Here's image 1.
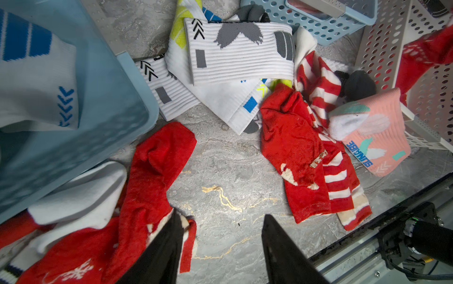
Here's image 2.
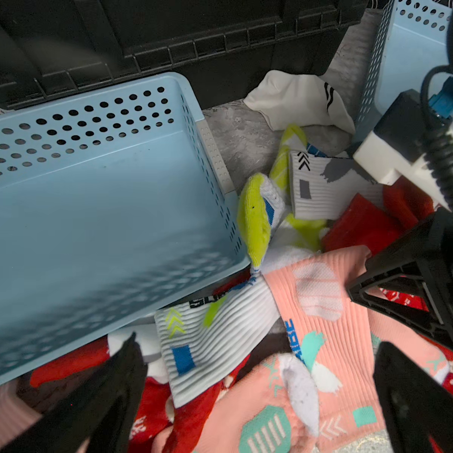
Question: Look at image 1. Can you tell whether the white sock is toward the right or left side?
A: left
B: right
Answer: A

